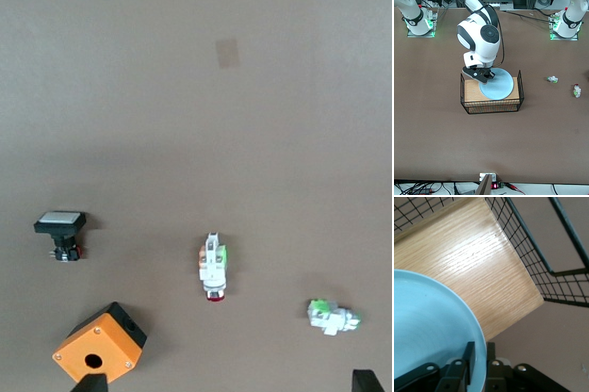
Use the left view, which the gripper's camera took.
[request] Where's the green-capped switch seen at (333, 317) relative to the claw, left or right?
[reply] Right
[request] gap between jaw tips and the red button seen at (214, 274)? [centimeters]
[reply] 33 centimeters
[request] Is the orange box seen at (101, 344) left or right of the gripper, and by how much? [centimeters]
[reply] Left by 18 centimeters
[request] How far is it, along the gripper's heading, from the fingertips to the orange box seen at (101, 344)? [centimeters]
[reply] 32 centimeters
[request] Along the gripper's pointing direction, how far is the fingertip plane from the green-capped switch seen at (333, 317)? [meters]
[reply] 0.34 meters
